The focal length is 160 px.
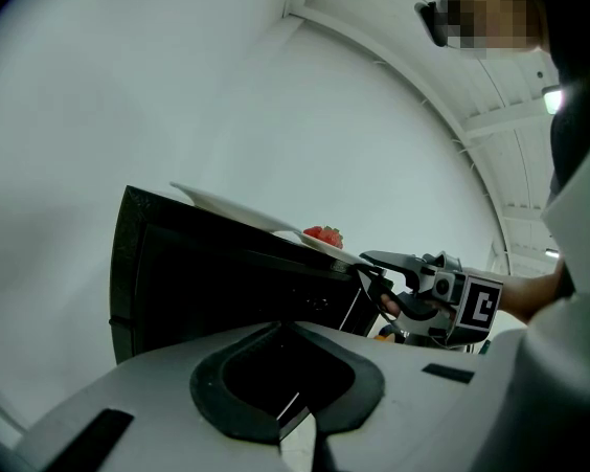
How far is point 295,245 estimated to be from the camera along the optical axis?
175 mm

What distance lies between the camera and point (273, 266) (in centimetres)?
16.1

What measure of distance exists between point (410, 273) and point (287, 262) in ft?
0.58

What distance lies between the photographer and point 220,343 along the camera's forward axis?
0.07 metres

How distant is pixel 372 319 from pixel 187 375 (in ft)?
1.11

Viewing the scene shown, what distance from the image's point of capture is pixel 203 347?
0.06 m

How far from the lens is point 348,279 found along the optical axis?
28.0 centimetres

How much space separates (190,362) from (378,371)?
3.11 inches

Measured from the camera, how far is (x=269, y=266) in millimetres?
157

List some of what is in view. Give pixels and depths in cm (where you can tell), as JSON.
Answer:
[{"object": "fridge", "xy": [218, 281]}, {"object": "strawberries", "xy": [325, 236], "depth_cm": 24.6}]

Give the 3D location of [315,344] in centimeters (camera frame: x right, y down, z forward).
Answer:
(1.2, 5.7, 7.3)

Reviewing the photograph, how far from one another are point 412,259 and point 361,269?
76mm

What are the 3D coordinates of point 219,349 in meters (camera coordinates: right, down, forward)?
(-0.037, 0.056, 0.062)

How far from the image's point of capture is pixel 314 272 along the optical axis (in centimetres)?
20.8

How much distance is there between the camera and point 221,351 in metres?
0.06
